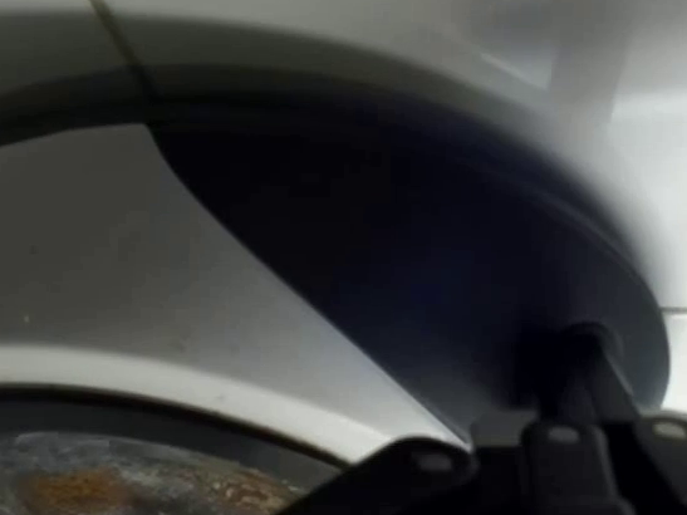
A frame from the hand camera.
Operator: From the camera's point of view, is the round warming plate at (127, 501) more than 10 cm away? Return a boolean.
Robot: True
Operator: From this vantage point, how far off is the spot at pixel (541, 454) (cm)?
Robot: 11.9 cm.
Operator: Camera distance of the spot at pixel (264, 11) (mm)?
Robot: 163 mm.
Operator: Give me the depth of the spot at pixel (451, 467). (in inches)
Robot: 4.6 in.
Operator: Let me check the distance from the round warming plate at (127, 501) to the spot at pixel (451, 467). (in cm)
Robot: 12.0 cm.
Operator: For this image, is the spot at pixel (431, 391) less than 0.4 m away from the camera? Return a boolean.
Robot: True
